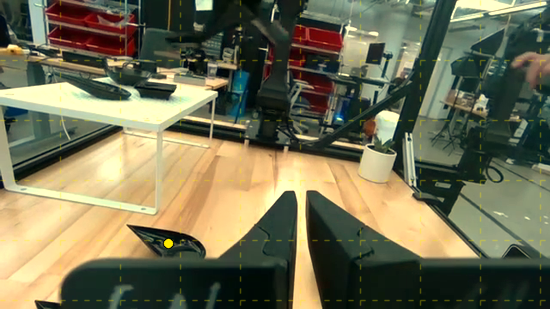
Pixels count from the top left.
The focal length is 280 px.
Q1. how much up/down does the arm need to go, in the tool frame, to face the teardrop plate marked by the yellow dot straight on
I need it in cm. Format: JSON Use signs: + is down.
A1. {"down_cm": 14.8}

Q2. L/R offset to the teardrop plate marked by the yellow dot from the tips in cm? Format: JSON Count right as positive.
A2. {"right_cm": -13.8}

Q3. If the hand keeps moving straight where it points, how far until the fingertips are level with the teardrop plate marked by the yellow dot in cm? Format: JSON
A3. {"result_cm": 17.1}

